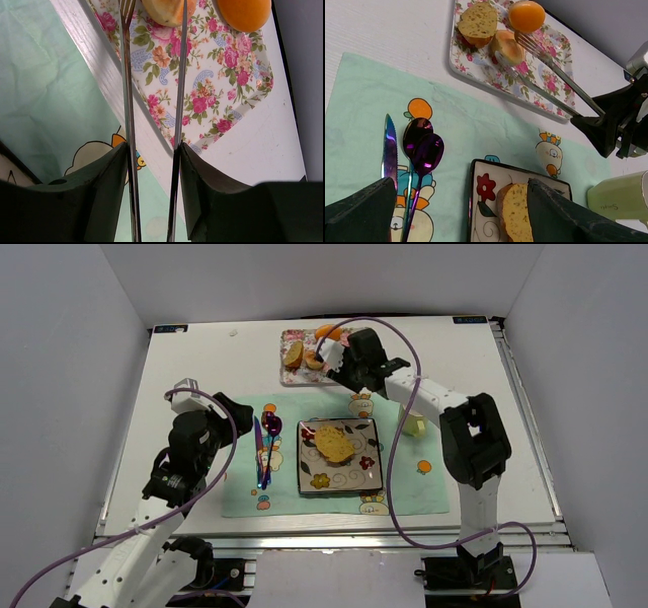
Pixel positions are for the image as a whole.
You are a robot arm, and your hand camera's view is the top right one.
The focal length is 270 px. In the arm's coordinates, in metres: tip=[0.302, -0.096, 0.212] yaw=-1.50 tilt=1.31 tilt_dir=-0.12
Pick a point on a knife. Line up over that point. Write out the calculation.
Knife: at (389, 151)
Where the gripper would land: (363, 219)
Offset right in the image ≈ 0.018 m
Offset up in the image ≈ 0.084 m
Image right, in the arm's axes = (cos(yaw), sin(yaw)) = (cos(-1.50), sin(-1.50)) = (0.071, -0.997)
Image up, in the arm's axes = (-sin(yaw), cos(yaw)) = (0.997, 0.071)
Move = offset right × image right + offset up × image up = 0.018 × (0.071, -0.997) + 0.084 × (0.997, 0.071) = (0.085, -0.012) m
Goal = tip + move = (0.302, -0.096) + (0.085, -0.012) = (0.387, -0.108) m
Distance to move = √(0.085² + (-0.012)²) = 0.086 m
Lined up before the move (within 0.02 m)? 0.086 ≥ 0.02, so no
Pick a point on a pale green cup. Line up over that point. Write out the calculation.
Pale green cup: at (623, 199)
Where the gripper would land: (363, 219)
Offset right in the image ≈ 0.397 m
Offset up in the image ≈ 0.051 m
Image right, in the arm's axes = (cos(yaw), sin(yaw)) = (cos(-1.50), sin(-1.50)) = (0.071, -0.997)
Image up, in the arm's axes = (-sin(yaw), cos(yaw)) = (0.997, 0.071)
Move = offset right × image right + offset up × image up = 0.397 × (0.071, -0.997) + 0.051 × (0.997, 0.071) = (0.079, -0.392) m
Goal = tip + move = (0.302, -0.096) + (0.079, -0.392) = (0.381, -0.488) m
Distance to move = √(0.079² + (-0.392)²) = 0.400 m
Lined up before the move (within 0.02 m)? 0.400 ≥ 0.02, so no
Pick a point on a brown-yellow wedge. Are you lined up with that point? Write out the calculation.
Brown-yellow wedge: at (478, 21)
Where the gripper would land: (363, 219)
Offset right in the image ≈ 0.125 m
Offset up in the image ≈ 0.319 m
Image right, in the arm's axes = (cos(yaw), sin(yaw)) = (cos(-1.50), sin(-1.50)) = (0.071, -0.997)
Image up, in the arm's axes = (-sin(yaw), cos(yaw)) = (0.997, 0.071)
Move = offset right × image right + offset up × image up = 0.125 × (0.071, -0.997) + 0.319 × (0.997, 0.071) = (0.327, -0.102) m
Goal = tip + move = (0.302, -0.096) + (0.327, -0.102) = (0.629, -0.198) m
Distance to move = √(0.327² + (-0.102)²) = 0.343 m
Lined up (within 0.02 m)? 0.343 ≥ 0.02, so no
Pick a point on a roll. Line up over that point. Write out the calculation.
Roll: at (507, 47)
Where the gripper would land: (363, 219)
Offset right in the image ≈ 0.179 m
Offset up in the image ≈ 0.286 m
Image right, in the arm's axes = (cos(yaw), sin(yaw)) = (cos(-1.50), sin(-1.50)) = (0.071, -0.997)
Image up, in the arm's axes = (-sin(yaw), cos(yaw)) = (0.997, 0.071)
Move = offset right × image right + offset up × image up = 0.179 × (0.071, -0.997) + 0.286 × (0.997, 0.071) = (0.298, -0.158) m
Goal = tip + move = (0.302, -0.096) + (0.298, -0.158) = (0.600, -0.254) m
Distance to move = √(0.298² + (-0.158)²) = 0.337 m
Lined up before the move (within 0.02 m)? 0.337 ≥ 0.02, so no
